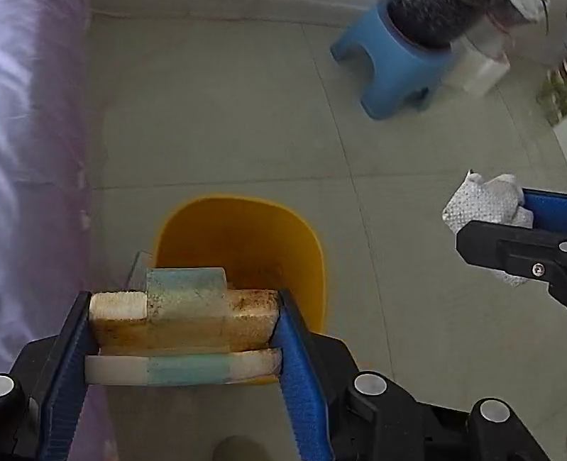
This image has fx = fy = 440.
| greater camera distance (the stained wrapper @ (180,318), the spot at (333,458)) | The stained wrapper @ (180,318) |
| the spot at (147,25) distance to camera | 104cm |
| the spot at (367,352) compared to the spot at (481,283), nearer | The spot at (367,352) |
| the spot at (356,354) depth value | 91cm |
